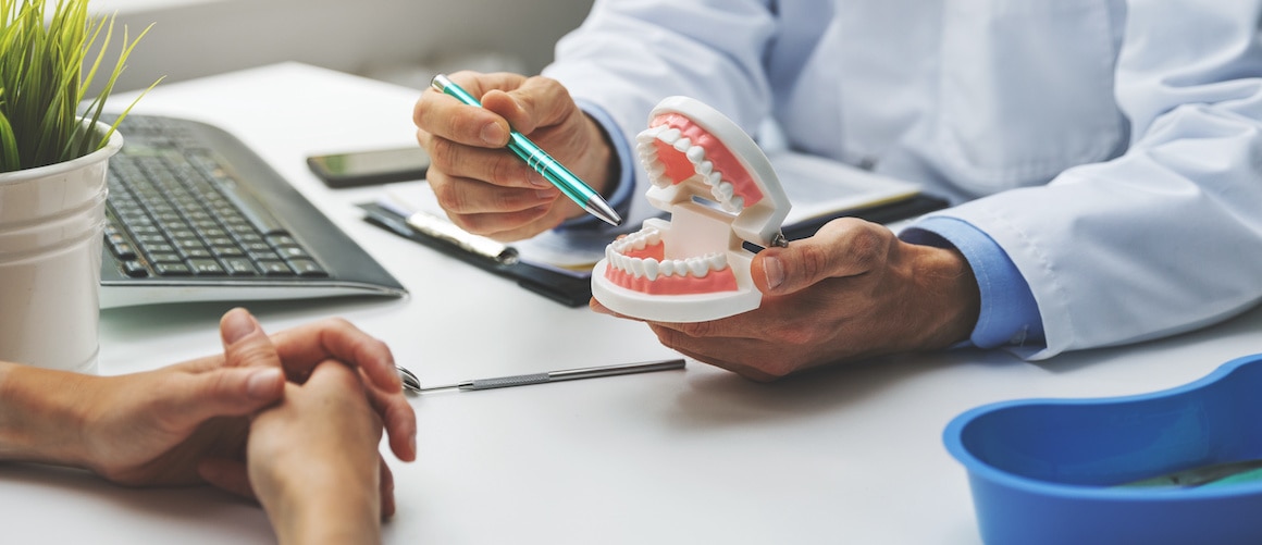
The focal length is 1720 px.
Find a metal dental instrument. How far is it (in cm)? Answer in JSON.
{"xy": [539, 379], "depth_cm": 76.7}
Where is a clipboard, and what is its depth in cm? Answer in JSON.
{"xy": [581, 284], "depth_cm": 88.1}
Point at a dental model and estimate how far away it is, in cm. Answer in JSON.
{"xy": [698, 220], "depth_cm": 73.3}
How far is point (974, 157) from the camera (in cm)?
103.0
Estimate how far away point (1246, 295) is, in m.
0.818
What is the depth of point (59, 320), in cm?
70.9
